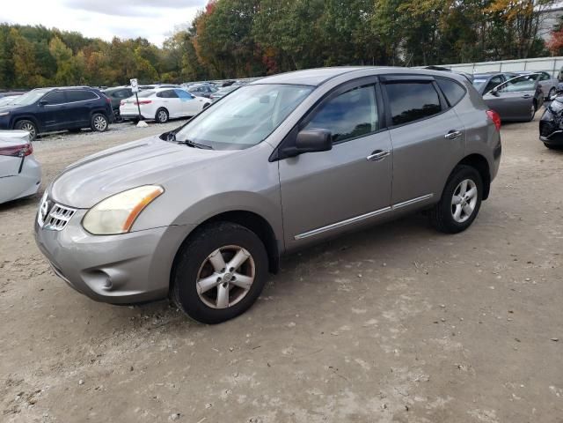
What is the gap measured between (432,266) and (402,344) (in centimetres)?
131

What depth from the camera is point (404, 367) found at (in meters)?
2.75

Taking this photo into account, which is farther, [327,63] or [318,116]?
[327,63]

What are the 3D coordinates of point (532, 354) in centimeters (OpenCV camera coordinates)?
(155, 88, 282)

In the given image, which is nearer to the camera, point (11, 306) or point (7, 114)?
point (11, 306)

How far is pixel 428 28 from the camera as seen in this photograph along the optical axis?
37.3m

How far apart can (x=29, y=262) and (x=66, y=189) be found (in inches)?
73.7

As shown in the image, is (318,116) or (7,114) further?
(7,114)

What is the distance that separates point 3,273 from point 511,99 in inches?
469

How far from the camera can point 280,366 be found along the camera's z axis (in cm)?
281

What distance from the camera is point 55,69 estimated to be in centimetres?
5894

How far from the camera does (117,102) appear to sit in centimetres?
2083

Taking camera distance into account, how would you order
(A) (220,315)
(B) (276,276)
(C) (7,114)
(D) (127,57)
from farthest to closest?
(D) (127,57)
(C) (7,114)
(B) (276,276)
(A) (220,315)

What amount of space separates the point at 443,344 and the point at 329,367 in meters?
0.78

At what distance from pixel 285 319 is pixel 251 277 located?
40 cm

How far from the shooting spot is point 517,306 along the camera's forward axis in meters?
3.38

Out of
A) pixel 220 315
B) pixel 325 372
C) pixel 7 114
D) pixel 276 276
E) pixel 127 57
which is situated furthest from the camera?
pixel 127 57

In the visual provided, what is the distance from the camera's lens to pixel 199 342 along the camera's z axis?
10.1 feet

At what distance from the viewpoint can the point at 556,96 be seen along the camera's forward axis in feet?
29.0

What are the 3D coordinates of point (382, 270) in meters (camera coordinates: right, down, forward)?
(0.89, 0.52, 4.05)

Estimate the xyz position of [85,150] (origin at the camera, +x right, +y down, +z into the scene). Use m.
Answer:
(-5.24, -1.64, 12.26)

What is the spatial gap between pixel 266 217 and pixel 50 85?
6380 centimetres

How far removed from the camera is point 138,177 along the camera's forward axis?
3.03 meters
